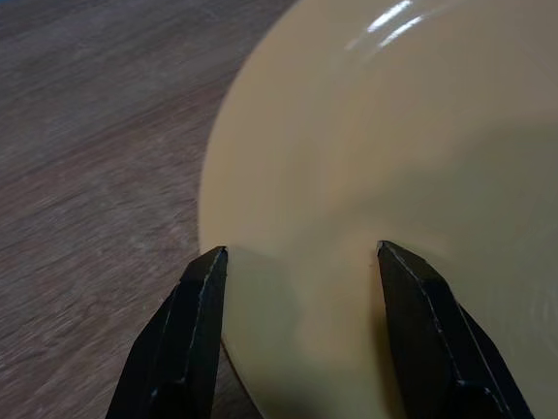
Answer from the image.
<question>What's the depth to the spot at pixel (205, 163), in cm? Number only.</question>
<answer>11.7</answer>
<question>Which of the spot at pixel (224, 309) and the spot at pixel (247, 147) is the camera farther from?</question>
<answer>spot at pixel (247, 147)</answer>
<question>how far between the spot at pixel (205, 163) and the spot at pixel (93, 353)
Use cm. Number only.</question>
<answer>6.2</answer>
<question>Where along the depth axis is the spot at pixel (93, 353), counting from the camera, in cm? Number only.</question>
<answer>10.8</answer>
<question>Which would the camera see as farther away: the spot at pixel (33, 337) or the spot at pixel (478, 371)?</question>
<answer>spot at pixel (33, 337)</answer>
<question>Is the spot at pixel (81, 332) at less than 19 centimeters from the camera?</question>
<answer>Yes</answer>
